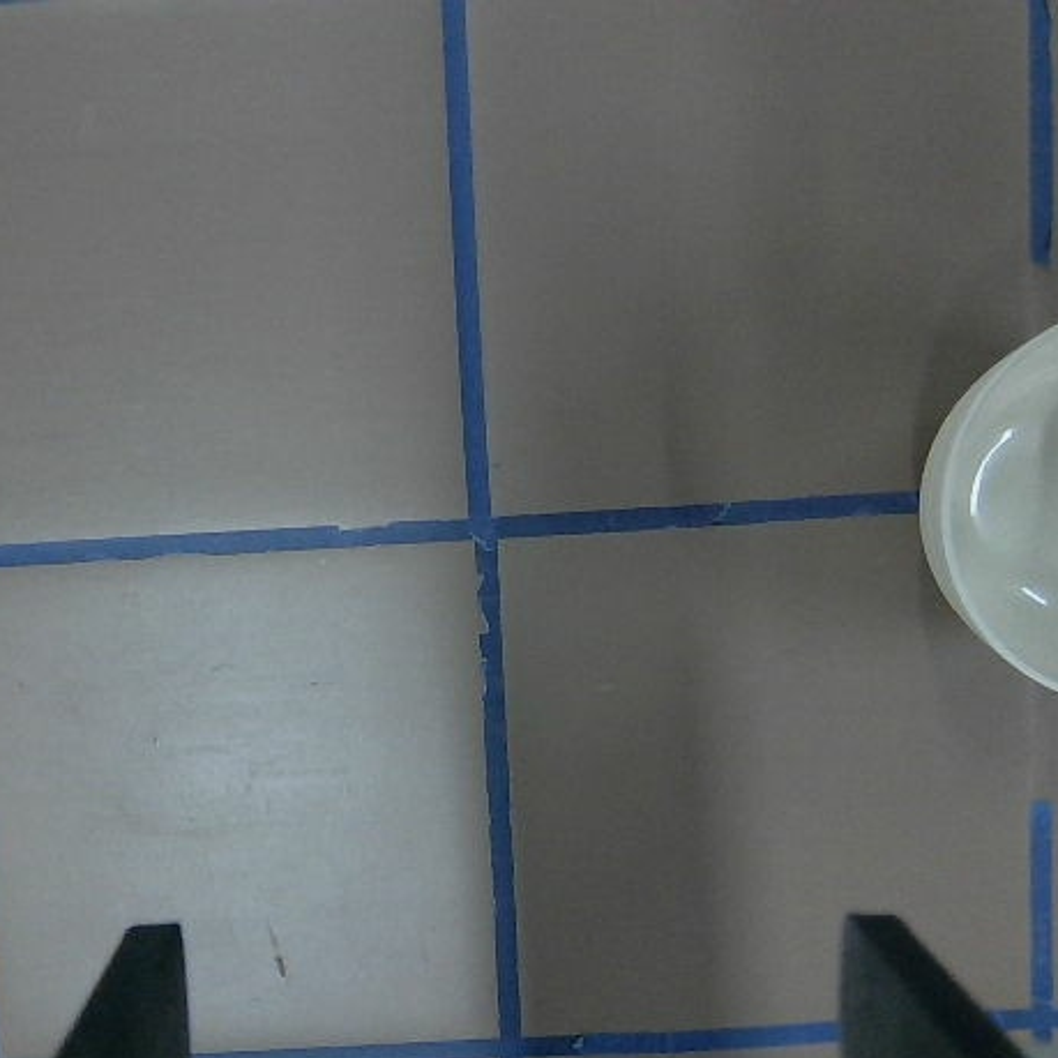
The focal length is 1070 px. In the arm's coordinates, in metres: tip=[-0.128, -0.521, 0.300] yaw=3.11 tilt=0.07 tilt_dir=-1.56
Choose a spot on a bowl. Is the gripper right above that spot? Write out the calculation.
Bowl: pixel (1033, 494)
Spot straight below the gripper: (460, 661)
Gap right in the image: about 0.247 m
Gap up in the image: about 0.069 m
Image right, in the arm's axes = (cos(yaw), sin(yaw)) = (cos(3.11), sin(3.11)) = (-1.000, 0.032)
Image up, in the arm's axes = (-sin(yaw), cos(yaw)) = (-0.032, -1.000)
Move = gap right * image right + gap up * image up = 0.247 * (-1.000, 0.032) + 0.069 * (-0.032, -1.000) = (-0.249, -0.061) m
Target = tip + move = (-0.128, -0.521) + (-0.249, -0.061) = (-0.377, -0.582) m
Length of the move = sqrt((-0.249)^2 + (-0.061)^2) = 0.256 m
Lined up (within 0.02 m)? 0.256 >= 0.02, so no
